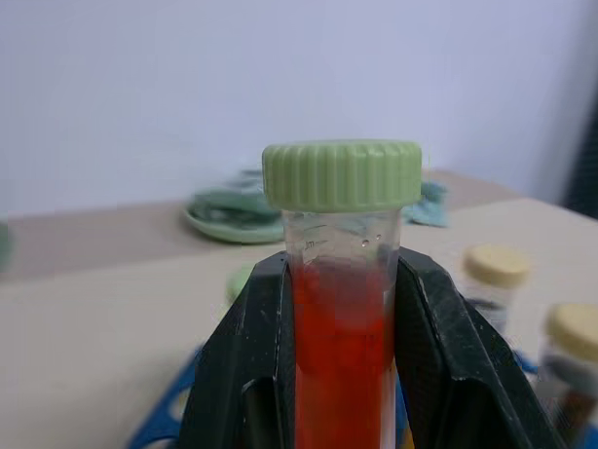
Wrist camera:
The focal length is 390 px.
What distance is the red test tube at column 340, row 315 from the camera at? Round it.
approximately 8 centimetres
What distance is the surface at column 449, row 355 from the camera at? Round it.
approximately 6 centimetres
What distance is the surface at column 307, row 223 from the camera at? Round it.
approximately 8 centimetres
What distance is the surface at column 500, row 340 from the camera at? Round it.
approximately 6 centimetres
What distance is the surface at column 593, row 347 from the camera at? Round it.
approximately 16 centimetres
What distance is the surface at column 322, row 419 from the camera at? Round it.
approximately 9 centimetres
